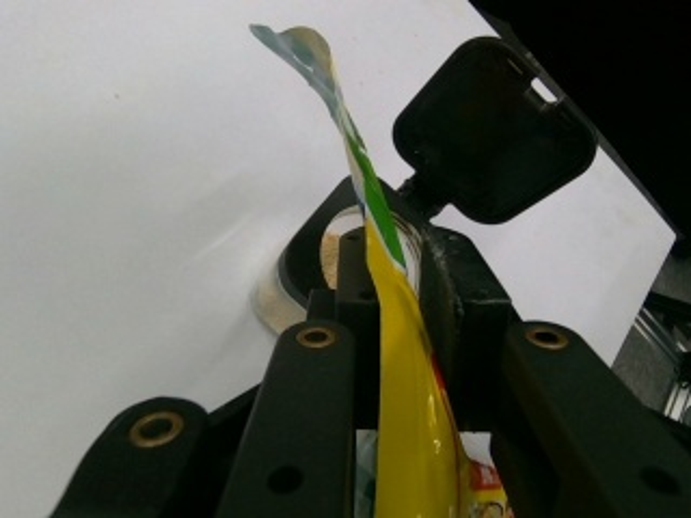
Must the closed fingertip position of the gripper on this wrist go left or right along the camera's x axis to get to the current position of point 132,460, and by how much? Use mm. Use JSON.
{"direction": "left", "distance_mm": 36}

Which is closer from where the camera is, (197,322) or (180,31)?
(197,322)

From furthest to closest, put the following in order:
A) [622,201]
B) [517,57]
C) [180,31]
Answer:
[622,201]
[180,31]
[517,57]

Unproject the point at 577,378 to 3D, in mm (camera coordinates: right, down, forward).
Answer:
(32, 17, 64)

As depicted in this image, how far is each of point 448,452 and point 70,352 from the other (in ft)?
0.729

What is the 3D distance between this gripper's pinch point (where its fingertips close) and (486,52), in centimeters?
11.7

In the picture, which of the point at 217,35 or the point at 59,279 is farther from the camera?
the point at 217,35

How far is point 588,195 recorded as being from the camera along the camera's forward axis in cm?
40.9

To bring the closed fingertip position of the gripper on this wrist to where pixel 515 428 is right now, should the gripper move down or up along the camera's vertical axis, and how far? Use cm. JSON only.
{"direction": "down", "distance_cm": 2.4}

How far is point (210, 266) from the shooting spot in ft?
0.891

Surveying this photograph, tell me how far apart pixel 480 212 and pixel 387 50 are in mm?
201

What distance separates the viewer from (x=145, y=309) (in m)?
0.253

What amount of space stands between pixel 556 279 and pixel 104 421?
0.323 metres

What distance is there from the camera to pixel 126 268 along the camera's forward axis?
25.5 centimetres

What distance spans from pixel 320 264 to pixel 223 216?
0.330 feet

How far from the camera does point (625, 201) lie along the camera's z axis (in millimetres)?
424

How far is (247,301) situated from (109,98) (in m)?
0.144

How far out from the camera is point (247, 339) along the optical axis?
268 mm

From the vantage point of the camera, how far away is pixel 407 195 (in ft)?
0.776

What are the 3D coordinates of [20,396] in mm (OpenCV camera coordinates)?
(-153, 65, 222)

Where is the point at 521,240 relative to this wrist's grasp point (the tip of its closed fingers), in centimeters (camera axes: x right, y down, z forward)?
(12.6, -1.6, 25.4)

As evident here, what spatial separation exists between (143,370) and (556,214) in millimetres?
329

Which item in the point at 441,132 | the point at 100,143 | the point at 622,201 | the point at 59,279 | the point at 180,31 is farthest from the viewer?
the point at 622,201

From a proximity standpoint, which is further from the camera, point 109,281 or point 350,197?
point 109,281

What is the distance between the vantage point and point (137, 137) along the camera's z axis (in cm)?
27.6

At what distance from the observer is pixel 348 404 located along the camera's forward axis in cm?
6.1

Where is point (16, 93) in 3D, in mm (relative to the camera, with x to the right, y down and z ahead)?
(-180, -90, 258)
